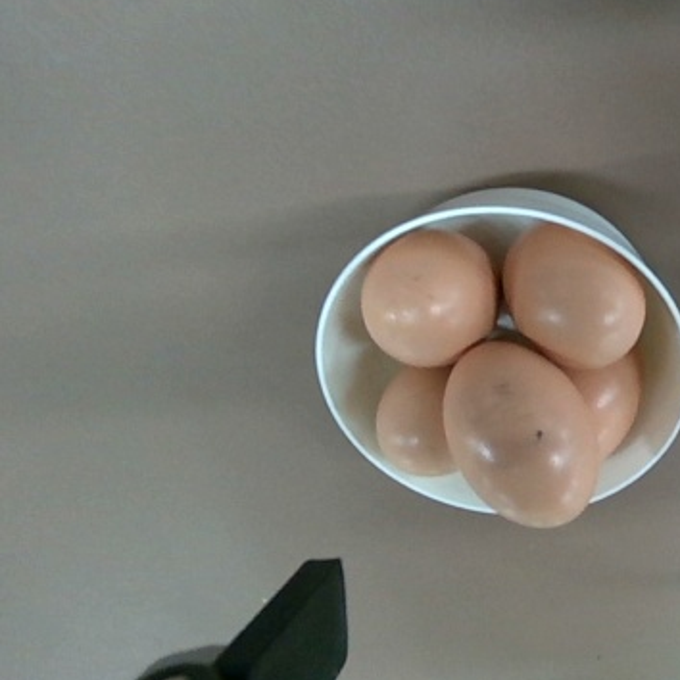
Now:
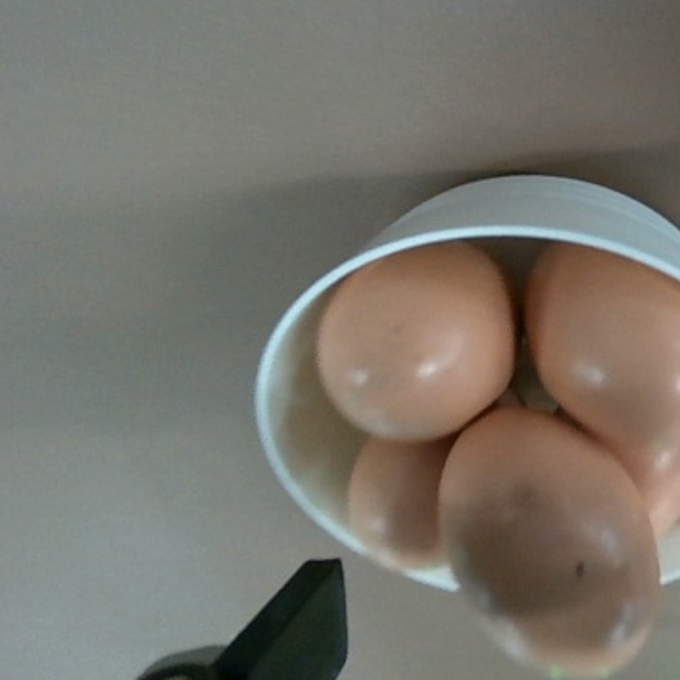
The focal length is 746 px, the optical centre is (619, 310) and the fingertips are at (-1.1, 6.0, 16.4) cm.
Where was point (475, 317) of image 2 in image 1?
[469, 277]
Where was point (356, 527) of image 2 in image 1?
[383, 445]
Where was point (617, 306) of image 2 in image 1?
[564, 265]
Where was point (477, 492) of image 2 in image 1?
[469, 391]
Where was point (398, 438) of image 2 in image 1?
[416, 363]
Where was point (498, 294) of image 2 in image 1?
[484, 265]
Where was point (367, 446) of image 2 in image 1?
[391, 384]
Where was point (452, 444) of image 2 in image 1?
[452, 369]
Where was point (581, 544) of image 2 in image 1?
[540, 418]
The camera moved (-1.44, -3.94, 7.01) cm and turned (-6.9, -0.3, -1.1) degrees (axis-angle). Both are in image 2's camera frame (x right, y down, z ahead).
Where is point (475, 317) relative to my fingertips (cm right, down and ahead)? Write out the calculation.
In image 1: (469, 277)
Lens distortion: small
Corrected for the turn = (469, 277) rotated by (6.9, 0.3, 1.1) degrees = (473, 183)
Parallax in y = 183 - 317 = -134 px
Pixels from centre = 183 - 310 = -127 px
Depth = (focal length · move down - pixels from centre · move ahead) / parallax = (746 · (-3.94) - (-127) · 7.01) / (-134) = (-2939.24 - (-890.27)) / (-134) = -2048.97 / (-134) = 15.3 cm
Right of the camera = (x - centre x) · depth / focal length = (475 - 619) · 15.3 / 746 = -3.0 cm
Down from the camera = (y - centre y) · depth / focal length = (317 - 310) · 15.3 / 746 = 0.1 cm
From the fingertips = (right, down, depth) - fingertips = (-3.0, 0.1, 15.3) - (-1.1, 6.0, 16.4) = (-1.9, -5.9, -1.1) cm
Between the fingers? no
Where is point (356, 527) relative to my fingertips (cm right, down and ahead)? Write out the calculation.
In image 1: (383, 445)
Lens distortion: small
Corrected for the turn = (383, 445) rotated by (6.9, 0.3, 1.1) degrees = (389, 349)
Parallax in y = 349 - 527 = -178 px
Pixels from centre = 349 - 310 = 39 px
Depth = (focal length · move down - pixels from centre · move ahead) / parallax = (746 · (-3.94) - 39 · 7.01) / (-178) = (-2939.24 - 273.39) / (-178) = -3212.63 / (-178) = 18.0 cm
Right of the camera = (x - centre x) · depth / focal length = (356 - 619) · 18.0 / 746 = -6.3 cm
Down from the camera = (y - centre y) · depth / focal length = (527 - 310) · 18.0 / 746 = 5.2 cm
From the fingertips = (right, down, depth) - fingertips = (-6.3, 5.2, 18.0) - (-1.1, 6.0, 16.4) = (-5.2, -0.8, 1.6) cm
Between the fingers? no
